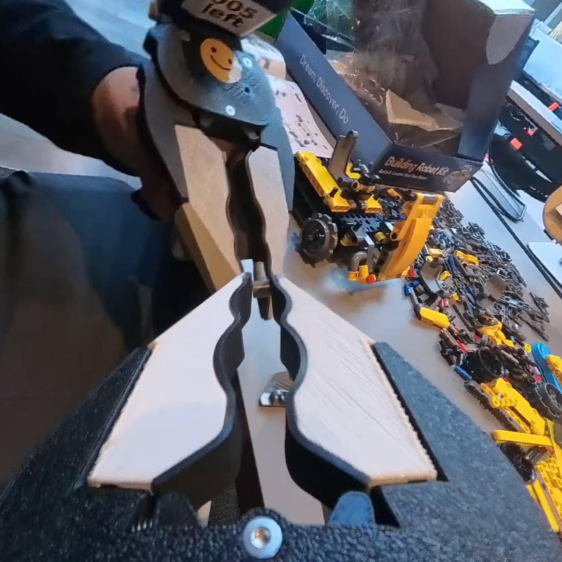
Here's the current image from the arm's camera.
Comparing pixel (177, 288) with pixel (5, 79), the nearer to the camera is pixel (5, 79).
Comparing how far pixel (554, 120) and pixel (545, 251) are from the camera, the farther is pixel (554, 120).
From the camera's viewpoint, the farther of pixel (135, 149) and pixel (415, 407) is pixel (135, 149).
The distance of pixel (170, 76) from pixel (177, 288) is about 20 centimeters.
